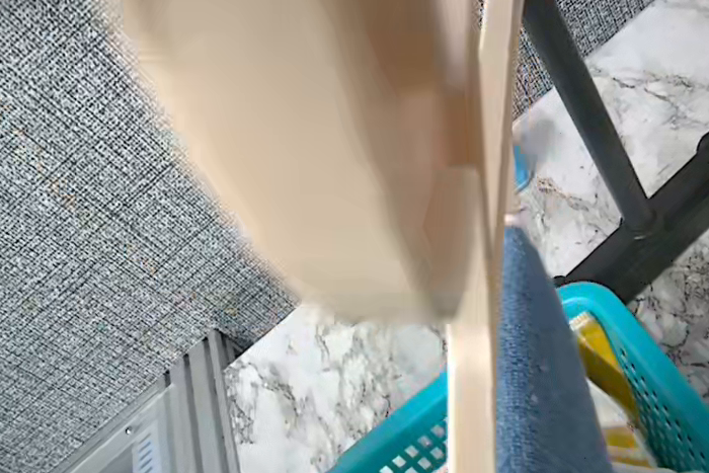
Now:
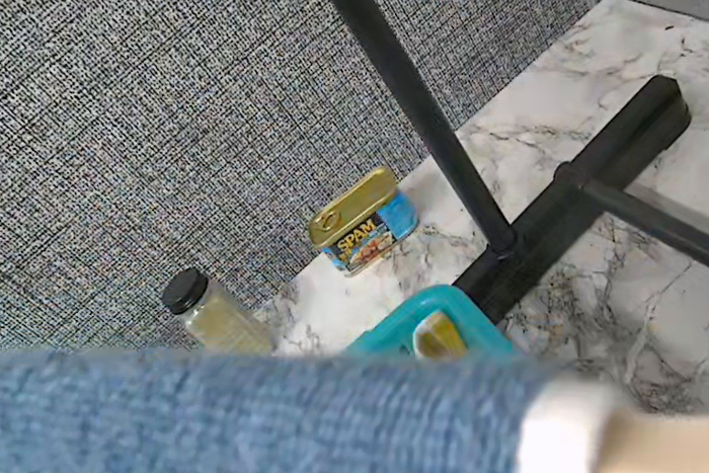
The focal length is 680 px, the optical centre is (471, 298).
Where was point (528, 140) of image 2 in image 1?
[658, 91]
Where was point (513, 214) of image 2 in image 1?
[651, 187]
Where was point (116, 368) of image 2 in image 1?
moved
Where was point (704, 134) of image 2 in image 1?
out of view
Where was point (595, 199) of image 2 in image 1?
out of view
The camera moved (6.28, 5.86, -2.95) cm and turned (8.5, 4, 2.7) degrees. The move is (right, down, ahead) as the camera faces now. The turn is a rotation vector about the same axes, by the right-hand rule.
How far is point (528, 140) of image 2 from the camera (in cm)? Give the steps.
Same point in image 1: (658, 91)
Lens distortion: small, but non-square pixels can throw off triangulation
Depth by eye ≈ 68.8 cm
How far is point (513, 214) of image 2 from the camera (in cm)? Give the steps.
Same point in image 1: (651, 187)
Lens distortion: small, but non-square pixels can throw off triangulation
Depth by eye ≈ 62.7 cm
